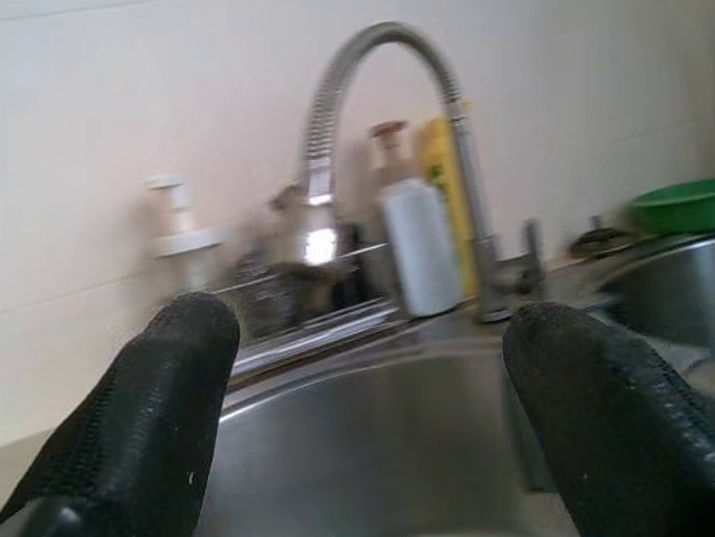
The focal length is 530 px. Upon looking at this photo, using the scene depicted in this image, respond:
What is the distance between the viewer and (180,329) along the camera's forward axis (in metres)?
0.080

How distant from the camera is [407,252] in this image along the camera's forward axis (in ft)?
1.644

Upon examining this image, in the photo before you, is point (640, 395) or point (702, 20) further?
point (702, 20)

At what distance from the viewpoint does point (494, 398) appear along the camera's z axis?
1.341 feet

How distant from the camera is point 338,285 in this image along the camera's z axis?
47.1cm

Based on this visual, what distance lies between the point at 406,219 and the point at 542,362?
41.3cm

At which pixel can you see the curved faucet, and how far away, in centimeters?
(389, 34), 37.5 centimeters

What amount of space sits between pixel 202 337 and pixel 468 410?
369 millimetres

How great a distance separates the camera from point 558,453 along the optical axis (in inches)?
3.32

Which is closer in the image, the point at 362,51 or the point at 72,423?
the point at 72,423

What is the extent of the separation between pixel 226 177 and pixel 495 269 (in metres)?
0.259

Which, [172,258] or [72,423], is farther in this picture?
[172,258]

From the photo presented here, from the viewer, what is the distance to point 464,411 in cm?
42.1

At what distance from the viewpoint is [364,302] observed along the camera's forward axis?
1.572 feet

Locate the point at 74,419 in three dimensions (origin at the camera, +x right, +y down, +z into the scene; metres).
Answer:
(-0.034, 0.018, 0.062)

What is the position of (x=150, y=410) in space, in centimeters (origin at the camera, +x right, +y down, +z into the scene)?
(-2.5, 1.7, 6.3)

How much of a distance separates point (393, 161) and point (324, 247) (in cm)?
28.6

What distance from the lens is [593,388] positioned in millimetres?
75
